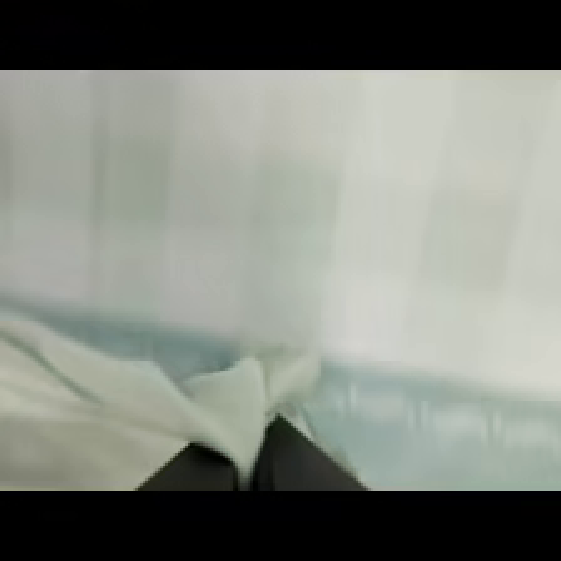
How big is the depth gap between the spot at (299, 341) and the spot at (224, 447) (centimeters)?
Around 13.4cm deeper.

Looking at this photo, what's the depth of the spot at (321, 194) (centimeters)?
27.1cm from the camera.

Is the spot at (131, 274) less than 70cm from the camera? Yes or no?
yes

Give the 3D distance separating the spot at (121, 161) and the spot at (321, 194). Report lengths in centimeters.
My estimate is 9.9cm.

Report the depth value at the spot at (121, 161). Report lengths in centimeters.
28.0cm or so.

